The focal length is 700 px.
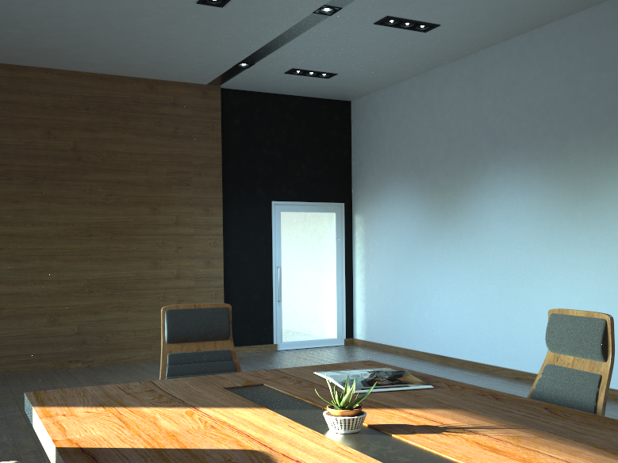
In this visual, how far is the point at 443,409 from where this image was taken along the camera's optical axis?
2.61 meters

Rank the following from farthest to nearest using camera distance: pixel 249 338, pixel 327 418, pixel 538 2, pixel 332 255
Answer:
pixel 332 255
pixel 249 338
pixel 538 2
pixel 327 418

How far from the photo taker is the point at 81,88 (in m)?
8.91

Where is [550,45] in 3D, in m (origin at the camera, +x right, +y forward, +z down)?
(2.46, 7.29, -1.89)

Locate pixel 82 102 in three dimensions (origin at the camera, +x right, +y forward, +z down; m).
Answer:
(-2.84, 8.90, -1.61)

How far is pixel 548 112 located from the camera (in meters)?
7.30

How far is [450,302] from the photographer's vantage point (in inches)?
341

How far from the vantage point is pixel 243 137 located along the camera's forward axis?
32.8ft

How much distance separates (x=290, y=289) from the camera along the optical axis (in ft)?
33.7

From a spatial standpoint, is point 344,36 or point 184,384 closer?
point 184,384

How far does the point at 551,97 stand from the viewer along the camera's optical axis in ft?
23.8

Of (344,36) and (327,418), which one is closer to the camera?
(327,418)

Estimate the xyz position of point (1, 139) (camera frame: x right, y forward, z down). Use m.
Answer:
(-3.68, 8.46, -1.09)

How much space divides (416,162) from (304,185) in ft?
6.07

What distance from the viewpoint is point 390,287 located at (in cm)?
982

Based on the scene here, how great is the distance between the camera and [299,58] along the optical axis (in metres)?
8.46

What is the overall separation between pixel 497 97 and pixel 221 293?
439 cm

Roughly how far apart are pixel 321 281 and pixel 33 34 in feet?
16.9

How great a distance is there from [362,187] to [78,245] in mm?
4148

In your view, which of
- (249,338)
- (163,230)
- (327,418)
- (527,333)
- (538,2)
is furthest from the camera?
(249,338)

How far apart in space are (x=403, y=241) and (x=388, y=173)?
1.02m

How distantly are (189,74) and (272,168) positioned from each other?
1.84 metres

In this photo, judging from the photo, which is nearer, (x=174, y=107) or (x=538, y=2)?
(x=538, y=2)
